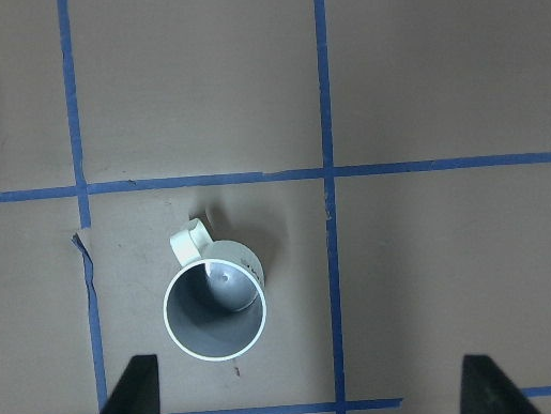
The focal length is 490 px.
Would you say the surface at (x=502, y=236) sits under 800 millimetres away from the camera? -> Yes
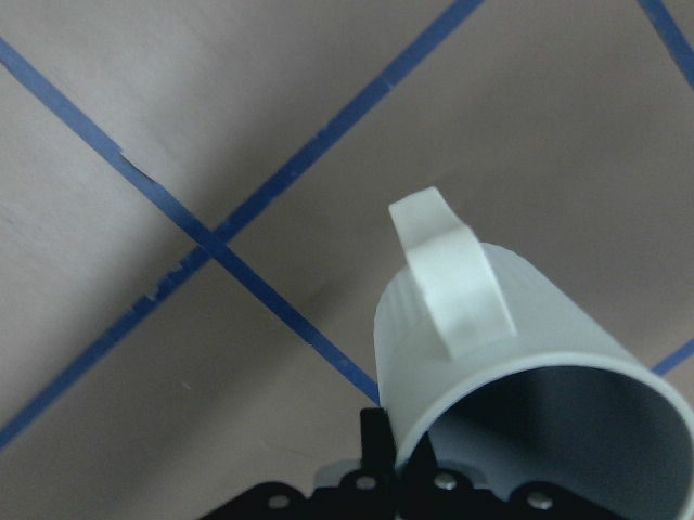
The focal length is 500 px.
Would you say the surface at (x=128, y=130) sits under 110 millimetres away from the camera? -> No
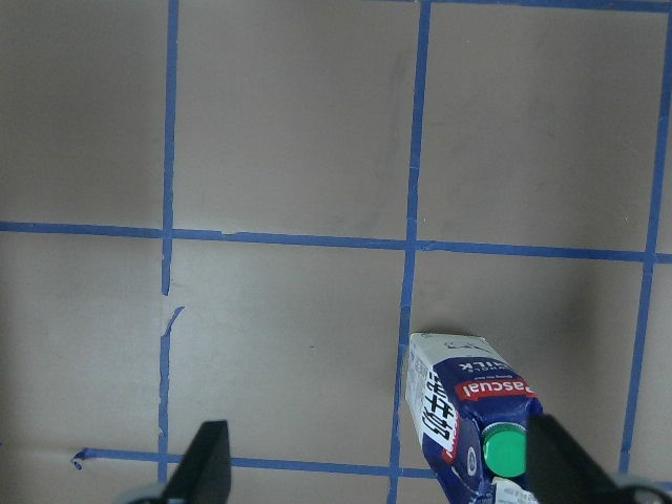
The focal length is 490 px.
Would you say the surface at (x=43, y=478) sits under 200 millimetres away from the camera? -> No
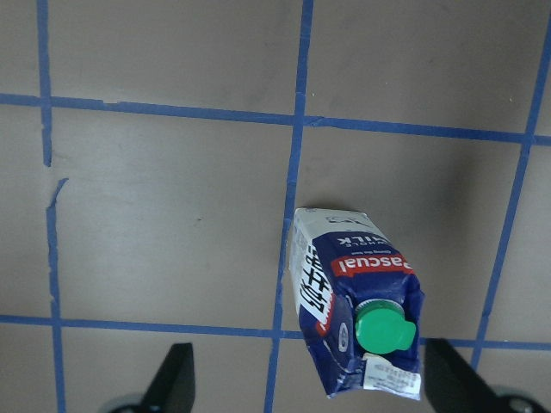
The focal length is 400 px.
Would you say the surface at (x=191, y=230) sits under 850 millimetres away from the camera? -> Yes
